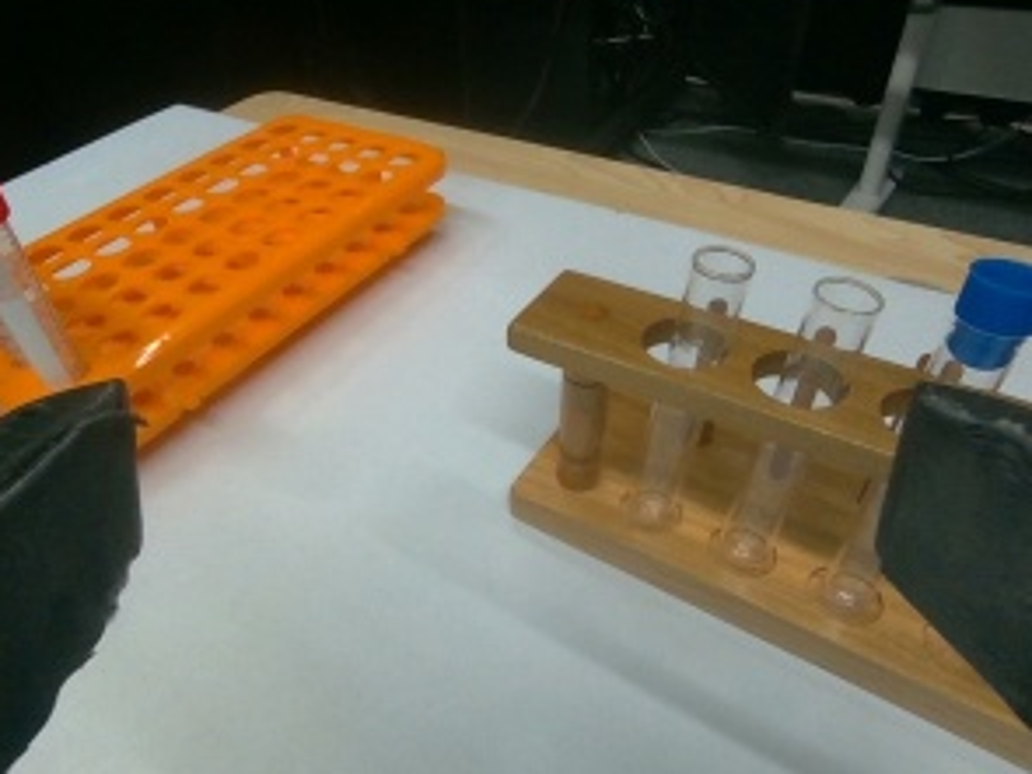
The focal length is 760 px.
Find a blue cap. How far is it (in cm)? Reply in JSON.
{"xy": [1009, 292], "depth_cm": 14.9}
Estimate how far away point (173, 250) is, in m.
0.342
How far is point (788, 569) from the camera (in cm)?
22.5
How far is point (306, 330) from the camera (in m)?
0.367
